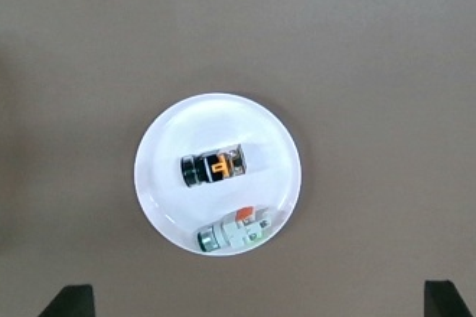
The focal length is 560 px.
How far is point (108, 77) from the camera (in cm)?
62.4
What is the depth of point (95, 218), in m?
0.639
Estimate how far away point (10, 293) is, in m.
0.646
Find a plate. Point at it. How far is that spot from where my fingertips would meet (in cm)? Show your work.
Where the fingertips would meet: pixel (259, 293), depth ≈ 16.4 cm
Plate: pixel (201, 124), depth ≈ 62.4 cm
Forward = object depth − fingertip depth = 62.4 − 16.4 = 46.0 cm
Right of the fingertips ≈ -9.5 cm
Down from the fingertips ≈ -2.1 cm
Straight-line distance = √(forward² + right² + down²) = √(46.0² + (-9.5)² + (-2.1)²) = 47.0 cm
